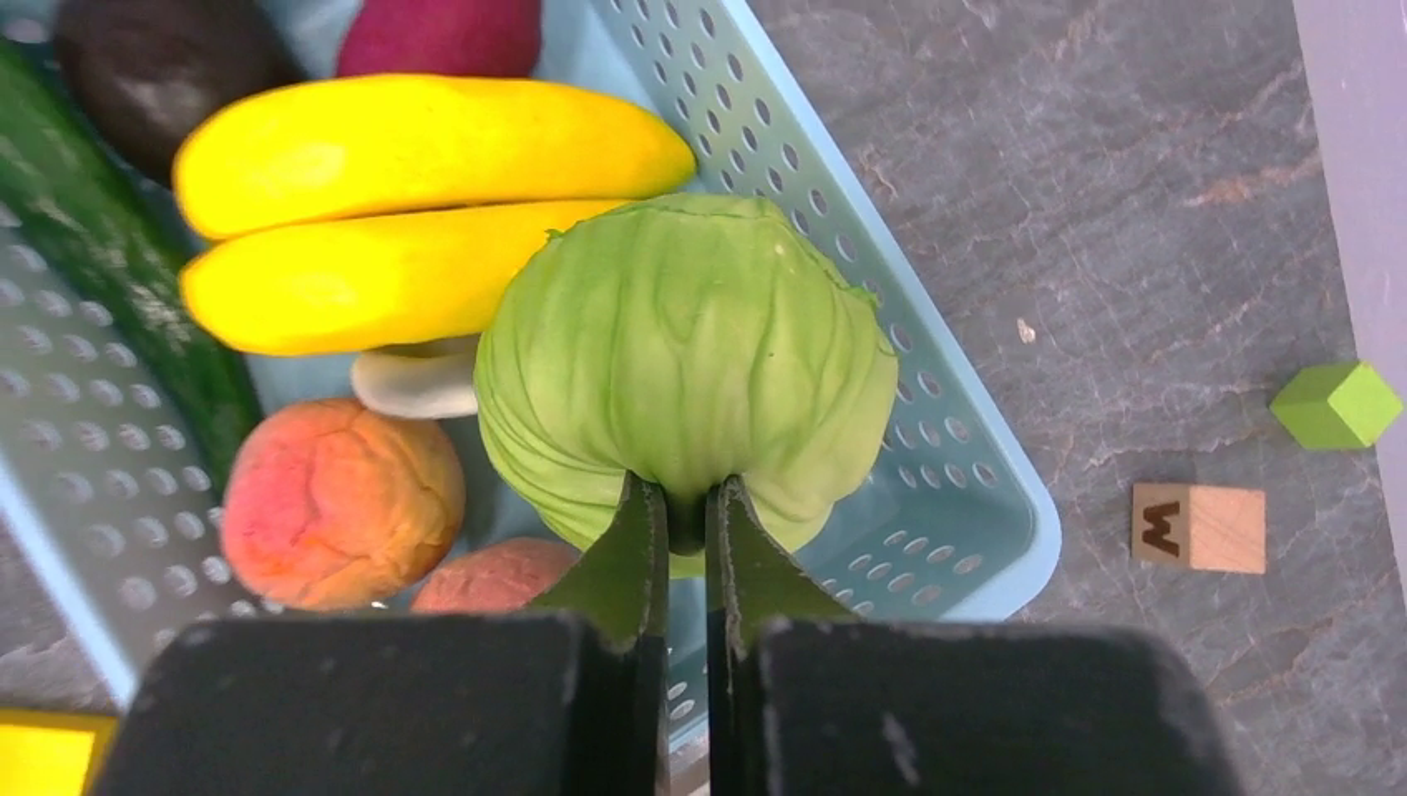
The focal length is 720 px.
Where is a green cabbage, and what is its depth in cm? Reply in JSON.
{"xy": [691, 364], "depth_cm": 12.4}
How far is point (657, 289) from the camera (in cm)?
12.8
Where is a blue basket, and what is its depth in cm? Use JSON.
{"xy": [934, 548], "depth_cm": 21.6}
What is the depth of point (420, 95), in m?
0.192
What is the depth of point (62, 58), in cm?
19.9
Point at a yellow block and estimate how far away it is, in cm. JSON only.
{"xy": [50, 742], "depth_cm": 21.5}
